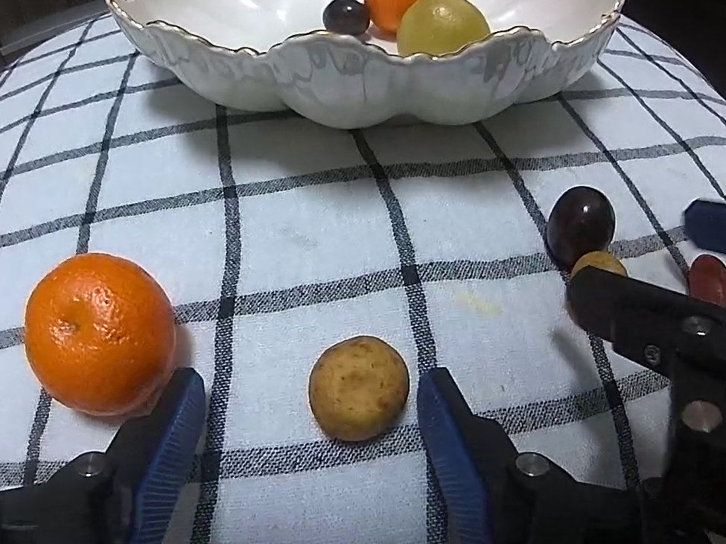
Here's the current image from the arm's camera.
Q1. What depth does the camera see the mandarin at in inches?
A1. 4.2

Q2. How far away does the checked cloth sit from the point where this was shot in inches?
A2. 6.5

Q3. Could you tell me the width of the tan round fruit in inches?
A3. 1.0

Q4. The tan round fruit or the white scalloped bowl: which one is nearer the camera?
A4. tan round fruit

